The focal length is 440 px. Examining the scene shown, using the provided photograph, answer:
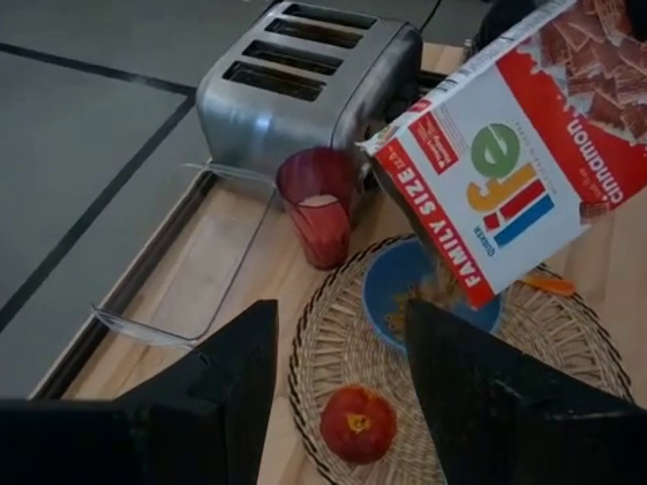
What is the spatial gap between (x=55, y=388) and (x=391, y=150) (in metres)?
0.490

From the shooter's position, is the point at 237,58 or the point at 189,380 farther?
the point at 237,58

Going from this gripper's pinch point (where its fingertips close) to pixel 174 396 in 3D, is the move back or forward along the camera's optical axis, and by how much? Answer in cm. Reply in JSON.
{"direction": "back", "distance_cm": 5.1}

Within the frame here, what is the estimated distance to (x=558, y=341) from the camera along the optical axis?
1.699 ft

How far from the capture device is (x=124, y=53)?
2.505 metres

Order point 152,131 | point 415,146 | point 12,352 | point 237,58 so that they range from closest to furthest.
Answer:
point 415,146, point 237,58, point 12,352, point 152,131

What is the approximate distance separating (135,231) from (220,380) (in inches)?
72.02

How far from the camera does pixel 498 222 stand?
1.355ft

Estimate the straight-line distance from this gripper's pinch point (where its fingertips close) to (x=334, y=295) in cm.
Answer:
46.7

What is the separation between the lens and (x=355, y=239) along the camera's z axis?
0.626 m

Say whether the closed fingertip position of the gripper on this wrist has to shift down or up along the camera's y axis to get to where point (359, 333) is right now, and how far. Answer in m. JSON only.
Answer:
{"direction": "down", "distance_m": 0.093}

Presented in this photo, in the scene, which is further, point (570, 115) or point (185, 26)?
point (185, 26)

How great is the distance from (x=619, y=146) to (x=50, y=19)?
3.454m

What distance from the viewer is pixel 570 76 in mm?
399

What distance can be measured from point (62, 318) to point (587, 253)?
162.4cm

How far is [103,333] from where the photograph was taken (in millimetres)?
568

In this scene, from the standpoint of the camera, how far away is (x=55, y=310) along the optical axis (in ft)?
5.098

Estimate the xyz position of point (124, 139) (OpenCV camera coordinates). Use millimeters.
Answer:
(-960, -497, 2068)

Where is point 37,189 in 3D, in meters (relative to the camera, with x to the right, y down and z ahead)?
(-1.298, -0.241, 1.918)

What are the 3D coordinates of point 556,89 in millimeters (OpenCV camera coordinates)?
(210, -138, 401)

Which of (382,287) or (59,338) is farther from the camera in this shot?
(59,338)

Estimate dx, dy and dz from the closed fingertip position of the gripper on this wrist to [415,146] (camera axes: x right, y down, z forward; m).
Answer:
(0.074, -0.105, 0.278)

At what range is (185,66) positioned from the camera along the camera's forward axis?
2.380 metres

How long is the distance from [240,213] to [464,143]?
37.6 cm

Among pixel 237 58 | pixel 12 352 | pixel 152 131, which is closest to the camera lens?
pixel 237 58

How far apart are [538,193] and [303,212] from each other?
9.26 inches

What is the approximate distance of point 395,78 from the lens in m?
0.566
